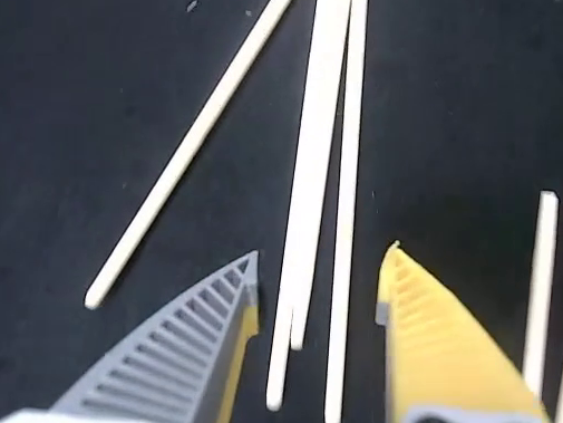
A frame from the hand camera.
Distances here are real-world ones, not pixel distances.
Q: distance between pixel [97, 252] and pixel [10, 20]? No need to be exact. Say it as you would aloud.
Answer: Nine centimetres.
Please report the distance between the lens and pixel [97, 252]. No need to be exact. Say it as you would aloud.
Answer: Nineteen centimetres.
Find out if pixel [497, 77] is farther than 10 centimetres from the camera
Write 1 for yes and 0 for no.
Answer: 1
